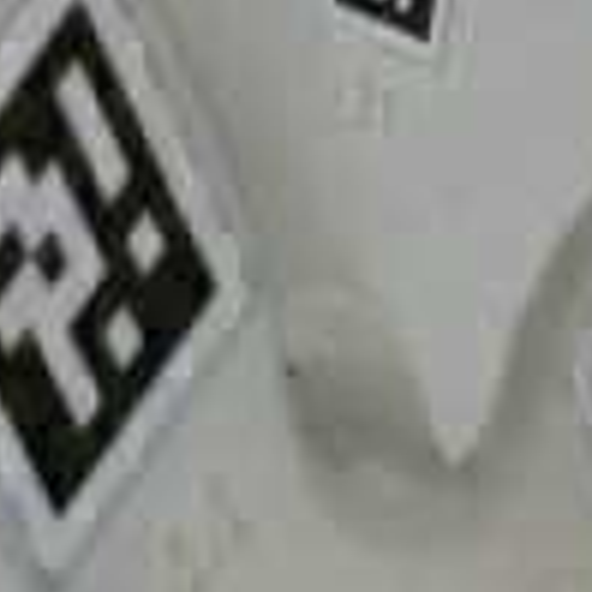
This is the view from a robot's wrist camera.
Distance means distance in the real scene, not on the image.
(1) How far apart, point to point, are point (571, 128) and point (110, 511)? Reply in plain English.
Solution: 136 mm or so.
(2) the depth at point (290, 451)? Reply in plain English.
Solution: I'd say 91 mm.
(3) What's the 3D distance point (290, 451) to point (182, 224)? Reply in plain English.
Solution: Estimated: 16 mm.
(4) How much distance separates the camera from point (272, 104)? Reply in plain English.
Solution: Maybe 198 mm.
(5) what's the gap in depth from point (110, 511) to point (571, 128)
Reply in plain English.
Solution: Roughly 108 mm farther from the camera.
